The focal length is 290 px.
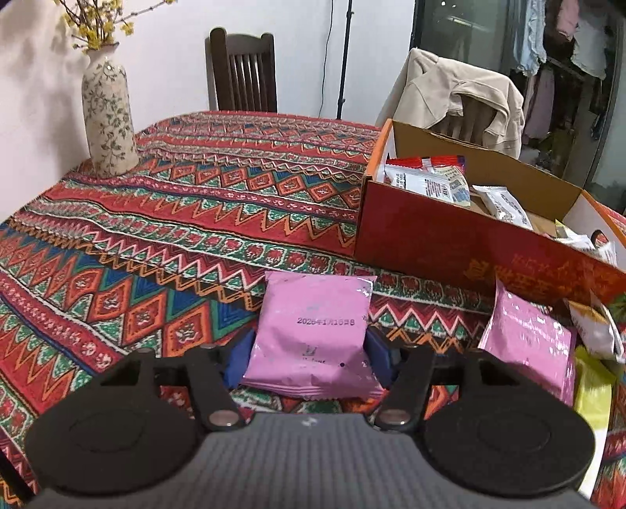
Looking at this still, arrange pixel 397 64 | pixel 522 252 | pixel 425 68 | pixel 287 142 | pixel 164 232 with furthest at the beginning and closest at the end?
1. pixel 397 64
2. pixel 425 68
3. pixel 287 142
4. pixel 164 232
5. pixel 522 252

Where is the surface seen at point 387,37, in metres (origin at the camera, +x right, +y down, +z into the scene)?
(0.459, -1.322, 1.314)

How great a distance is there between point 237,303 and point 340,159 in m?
0.282

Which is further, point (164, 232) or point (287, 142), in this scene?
point (287, 142)

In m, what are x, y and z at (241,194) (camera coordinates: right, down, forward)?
(-0.074, -0.072, 0.304)

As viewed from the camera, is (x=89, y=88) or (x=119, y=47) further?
(x=119, y=47)

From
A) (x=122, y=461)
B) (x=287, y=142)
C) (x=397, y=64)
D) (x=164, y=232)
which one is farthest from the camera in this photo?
(x=397, y=64)

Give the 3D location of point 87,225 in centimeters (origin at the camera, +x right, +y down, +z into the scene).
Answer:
(-23.4, -3.7, 24.0)

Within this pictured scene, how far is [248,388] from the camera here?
0.143m

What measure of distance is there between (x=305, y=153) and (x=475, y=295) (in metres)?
0.309

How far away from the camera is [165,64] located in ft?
1.607

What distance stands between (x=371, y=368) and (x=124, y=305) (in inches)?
6.67

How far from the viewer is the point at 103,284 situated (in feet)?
0.620

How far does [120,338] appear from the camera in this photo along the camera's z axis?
0.156 m

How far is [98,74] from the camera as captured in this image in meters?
0.242

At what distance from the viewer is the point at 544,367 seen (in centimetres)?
13.4

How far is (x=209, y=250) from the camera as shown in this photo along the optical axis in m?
0.229

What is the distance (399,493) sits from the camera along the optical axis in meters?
0.036

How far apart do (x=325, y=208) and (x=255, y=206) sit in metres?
0.069

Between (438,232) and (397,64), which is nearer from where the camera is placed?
(438,232)

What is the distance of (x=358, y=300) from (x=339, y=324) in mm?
19

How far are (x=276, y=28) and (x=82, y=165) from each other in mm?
969

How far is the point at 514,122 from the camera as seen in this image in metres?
0.843
